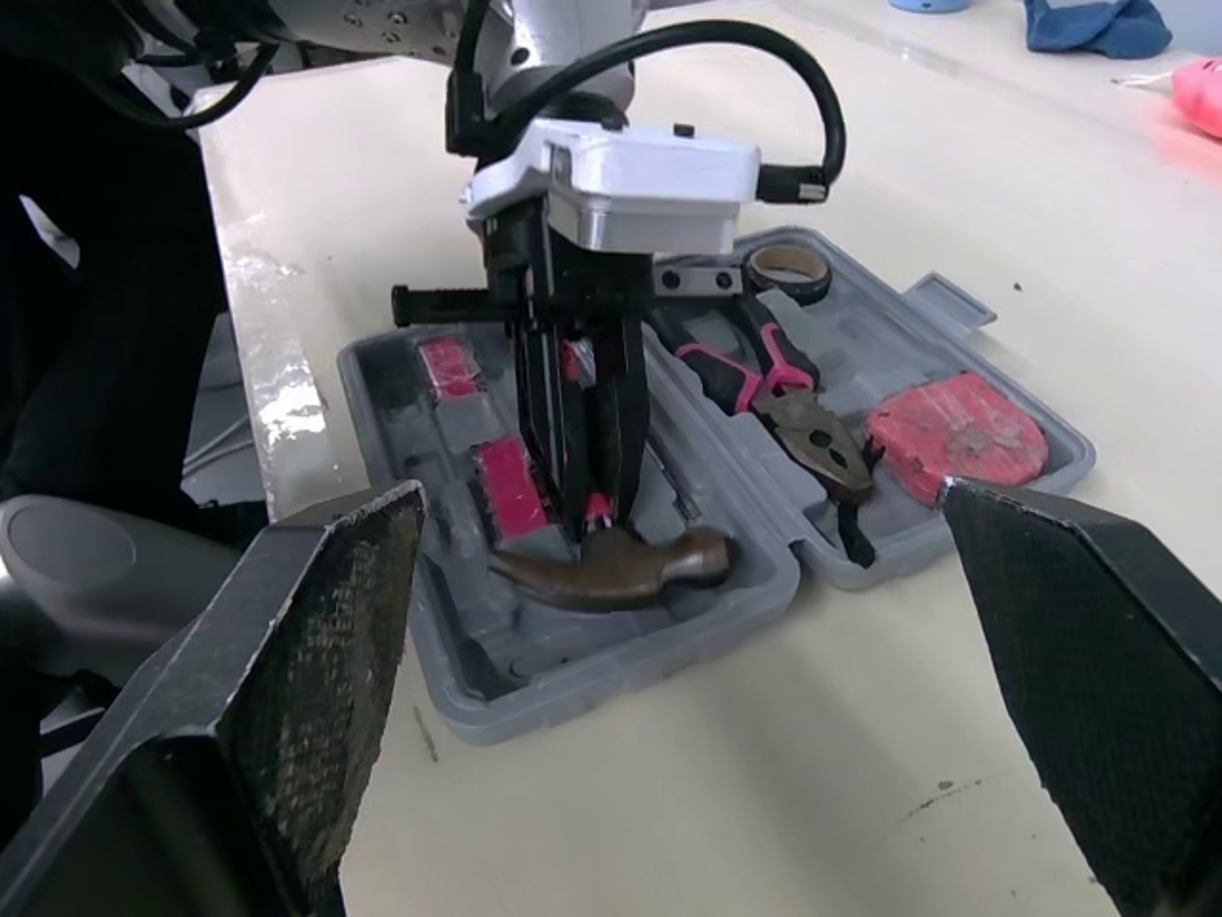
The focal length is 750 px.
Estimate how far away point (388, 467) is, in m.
0.28
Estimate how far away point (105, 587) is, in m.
0.37
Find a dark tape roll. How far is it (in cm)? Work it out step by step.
Position in the image: (787, 268)
Endpoints: (748, 260), (828, 284)
Span in pixels = sqrt((828 - 748)^2 + (284 - 260)^2) = 84 px
Real span: about 4.1 cm
Depth = focal length * real span / span in pixels = 750 * 4.1 / 84 = 36.6 cm
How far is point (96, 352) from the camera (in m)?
0.83
